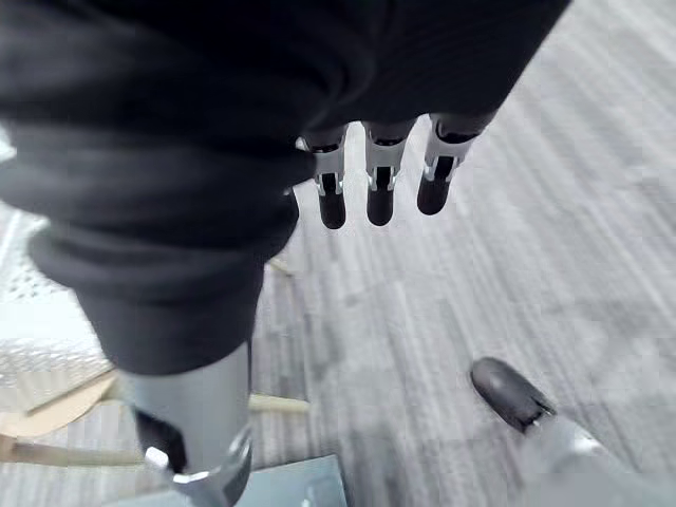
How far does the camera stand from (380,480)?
1.911ft

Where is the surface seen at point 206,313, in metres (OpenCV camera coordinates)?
(-0.022, 0.009, 0.065)

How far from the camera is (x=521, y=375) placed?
21.79 inches

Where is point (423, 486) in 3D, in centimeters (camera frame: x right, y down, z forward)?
(16.9, 36.5, 56.1)

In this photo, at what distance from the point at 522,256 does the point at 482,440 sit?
0.344 meters

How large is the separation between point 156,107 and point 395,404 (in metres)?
0.660

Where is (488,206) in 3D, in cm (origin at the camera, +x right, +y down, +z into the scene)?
(35.4, -13.4, 71.1)

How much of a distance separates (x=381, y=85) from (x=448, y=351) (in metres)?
0.628

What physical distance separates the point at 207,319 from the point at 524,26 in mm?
82

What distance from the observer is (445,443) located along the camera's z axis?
1.874 feet

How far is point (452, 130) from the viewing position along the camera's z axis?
11.3 centimetres

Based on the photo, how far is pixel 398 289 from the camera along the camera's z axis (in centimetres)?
70.3

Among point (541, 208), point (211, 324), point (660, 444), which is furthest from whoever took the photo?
point (541, 208)

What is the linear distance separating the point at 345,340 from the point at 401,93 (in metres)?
0.666

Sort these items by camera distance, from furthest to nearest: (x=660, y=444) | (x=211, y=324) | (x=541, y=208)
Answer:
(x=541, y=208) > (x=660, y=444) > (x=211, y=324)

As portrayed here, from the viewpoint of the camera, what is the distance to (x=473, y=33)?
0.062 meters

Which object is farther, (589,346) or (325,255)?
(325,255)

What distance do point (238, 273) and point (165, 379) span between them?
0.028 meters

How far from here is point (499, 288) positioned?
2.080 ft

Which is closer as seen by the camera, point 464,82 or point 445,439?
point 464,82

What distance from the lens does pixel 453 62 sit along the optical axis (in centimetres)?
6.8

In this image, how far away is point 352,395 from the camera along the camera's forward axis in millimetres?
660

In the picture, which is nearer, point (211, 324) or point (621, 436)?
point (211, 324)
